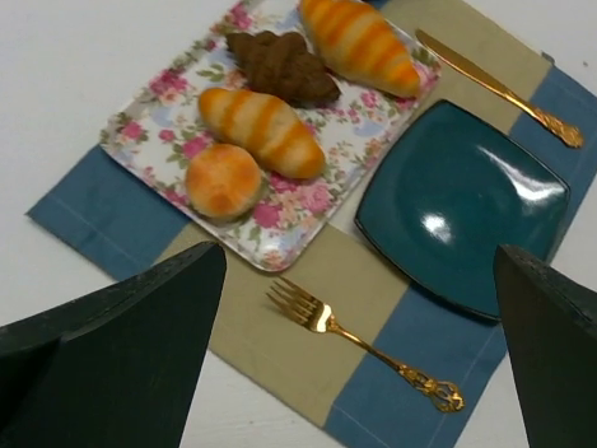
### If the round bun @ (224,180) is pushed straight away from the gold fork @ (359,340), which way does the round bun @ (224,180) slide in the image, right or left?
Left

### If the image were flipped top to bottom before planning, on which side, right or left, would the empty teal square plate @ (461,204) appear?
Right

### Scanning sideways across the image, starting from which edge, left or right, would the empty teal square plate @ (461,204) turn up later?
Left

### In a list sorted by increasing x-coordinate, would an object exactly at the image centre come after or before the floral tray @ (168,98)?
After

### Was the camera aimed too far right to have the floral tray @ (168,98) centred?
Yes

### Would nudging the round bun @ (224,180) a little to the right in the camera's view make the gap between the round bun @ (224,180) and the gripper smaller or larger?
Smaller

